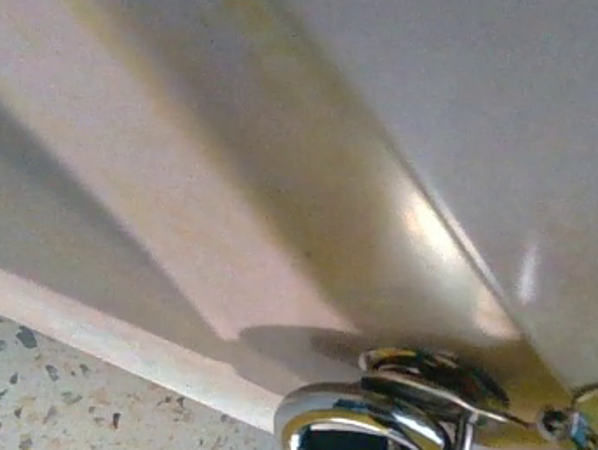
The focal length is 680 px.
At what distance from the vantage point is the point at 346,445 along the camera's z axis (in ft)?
0.28

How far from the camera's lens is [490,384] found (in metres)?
0.07

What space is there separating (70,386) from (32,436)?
12mm

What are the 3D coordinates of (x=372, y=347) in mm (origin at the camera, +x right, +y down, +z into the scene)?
(9, 15, 79)

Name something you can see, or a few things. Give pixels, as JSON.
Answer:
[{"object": "metal hasp ring", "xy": [431, 391]}, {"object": "pink tin", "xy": [393, 95]}]

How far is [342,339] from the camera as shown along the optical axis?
0.08m

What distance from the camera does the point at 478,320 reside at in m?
0.07

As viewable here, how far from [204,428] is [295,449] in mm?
94

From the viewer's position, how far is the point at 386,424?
0.245ft

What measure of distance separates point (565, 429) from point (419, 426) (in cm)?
1.7

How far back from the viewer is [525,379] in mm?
72

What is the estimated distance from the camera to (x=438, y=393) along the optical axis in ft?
0.24

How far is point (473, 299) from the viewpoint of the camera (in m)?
0.06

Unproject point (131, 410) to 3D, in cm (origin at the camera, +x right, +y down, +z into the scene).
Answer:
(-3.8, 4.2, 15.5)
